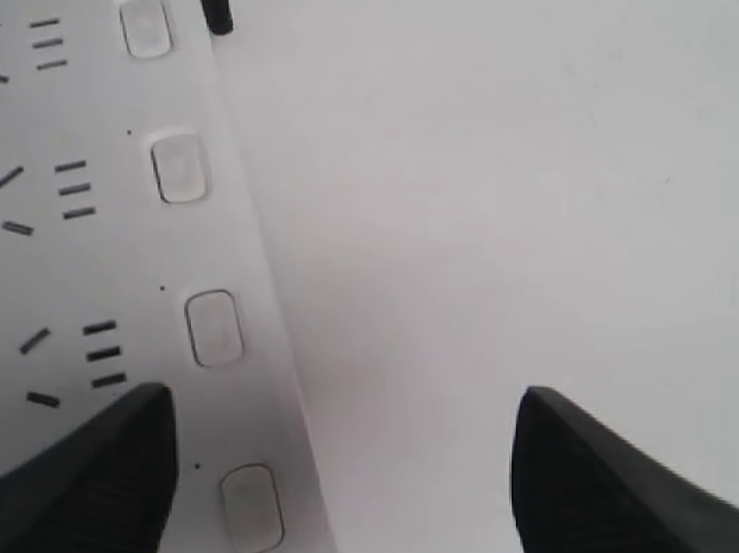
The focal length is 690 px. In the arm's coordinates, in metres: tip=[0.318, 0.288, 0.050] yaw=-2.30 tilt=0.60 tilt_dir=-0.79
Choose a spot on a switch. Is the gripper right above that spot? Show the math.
Switch: at (248, 509)
Where the gripper would land: (328, 461)
Error right in the image ~ -0.018 m
Error up in the image ~ -0.010 m
Image right, in the arm's axes = (cos(yaw), sin(yaw)) = (cos(-2.30), sin(-2.30)) = (-0.666, -0.746)
Image up, in the arm's axes = (-sin(yaw), cos(yaw)) = (0.746, -0.666)
Move = error right * image right + error up * image up = -0.018 * (-0.666, -0.746) + (-0.010) * (0.746, -0.666) = (0.005, 0.020) m
Target = tip + move = (0.318, 0.288) + (0.005, 0.020) = (0.323, 0.308) m
Distance to move = sqrt(0.005**2 + 0.020**2) = 0.021 m
Lined up (within 0.02 m)? 0.021 >= 0.02, so no
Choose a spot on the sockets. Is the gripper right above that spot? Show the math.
Sockets: at (66, 362)
Where the gripper would land: (328, 461)
Error right in the image ~ -0.060 m
Error up in the image ~ 0.021 m
Image right, in the arm's axes = (cos(yaw), sin(yaw)) = (cos(-2.30), sin(-2.30)) = (-0.666, -0.746)
Image up, in the arm's axes = (-sin(yaw), cos(yaw)) = (0.746, -0.666)
Move = error right * image right + error up * image up = -0.060 * (-0.666, -0.746) + 0.021 * (0.746, -0.666) = (0.056, 0.031) m
Target = tip + move = (0.318, 0.288) + (0.056, 0.031) = (0.374, 0.319) m
Distance to move = sqrt(0.056**2 + 0.031**2) = 0.064 m
Lined up (within 0.02 m)? 0.064 >= 0.02, so no
